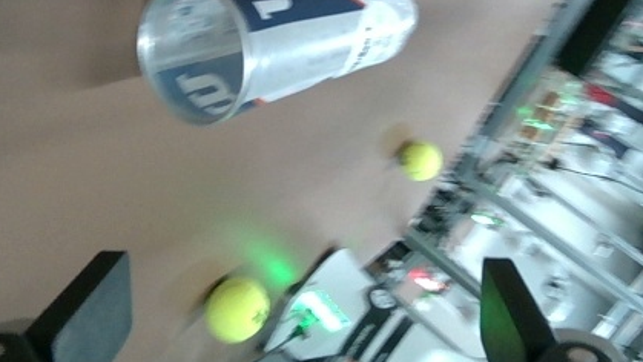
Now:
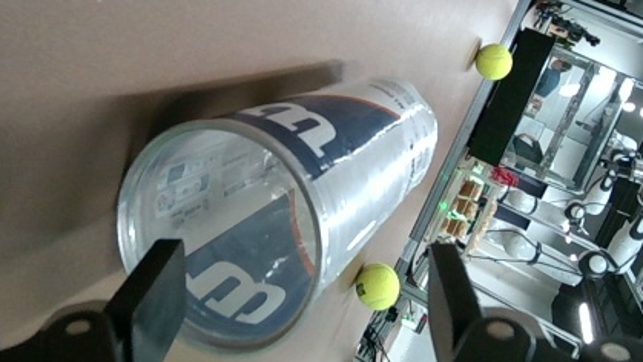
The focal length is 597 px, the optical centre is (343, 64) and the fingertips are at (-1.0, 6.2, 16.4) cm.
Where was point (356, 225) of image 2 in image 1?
[285, 68]
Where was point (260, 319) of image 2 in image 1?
[218, 113]
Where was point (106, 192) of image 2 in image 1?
[130, 21]
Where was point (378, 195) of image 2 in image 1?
[313, 54]
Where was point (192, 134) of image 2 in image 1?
out of view
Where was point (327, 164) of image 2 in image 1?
[269, 25]
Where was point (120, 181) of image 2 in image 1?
[139, 15]
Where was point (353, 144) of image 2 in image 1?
[303, 16]
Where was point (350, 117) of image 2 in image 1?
out of view
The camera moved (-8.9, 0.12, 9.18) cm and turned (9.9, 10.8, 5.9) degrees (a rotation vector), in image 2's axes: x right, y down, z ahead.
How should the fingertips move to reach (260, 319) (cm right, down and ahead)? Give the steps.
Match in image 1: (218, 113)
Lens distortion: small
Without the rotation = (218, 113) rotated by (-9.9, -10.8, -5.9) degrees = (100, 246)
Disparity in x = 100 - 260 = -160 px
Pixels from centre = 100 - 343 = -243 px
Depth = (focal length * move right - pixels from centre * move ahead) / disparity = (597 * (-8.9) - (-243) * 9.18) / (-160) = (-5313.3 - (-2230.74)) / (-160) = -3082.56 / (-160) = 19.3 cm
Right of the camera = (x - centre x) * depth / focal length = (260 - 343) * 19.3 / 597 = -2.7 cm
Down from the camera = (y - centre y) * depth / focal length = (319 - 64) * 19.3 / 597 = 8.2 cm
Offset = (right, down, depth) - fingertips = (-2.7, 8.2, 19.3) - (-1.0, 6.2, 16.4) = (-1.7, 2.0, 2.9) cm
Between the fingers? no
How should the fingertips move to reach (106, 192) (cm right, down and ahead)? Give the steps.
Match in image 1: (130, 21)
Lens distortion: small
Without the rotation = (130, 21) rotated by (-9.9, -10.8, -5.9) degrees = (-8, 156)
Disparity in x = -8 - 106 = -114 px
Pixels from centre = -8 - 343 = -351 px
Depth = (focal length * move right - pixels from centre * move ahead) / disparity = (597 * (-8.9) - (-351) * 9.18) / (-114) = (-5313.3 - (-3222.18)) / (-114) = -2091.12 / (-114) = 18.3 cm
Right of the camera = (x - centre x) * depth / focal length = (106 - 343) * 18.3 / 597 = -7.3 cm
Down from the camera = (y - centre y) * depth / focal length = (192 - 64) * 18.3 / 597 = 3.9 cm
Offset = (right, down, depth) - fingertips = (-7.3, 3.9, 18.3) - (-1.0, 6.2, 16.4) = (-6.3, -2.3, 1.9) cm
Between the fingers? no
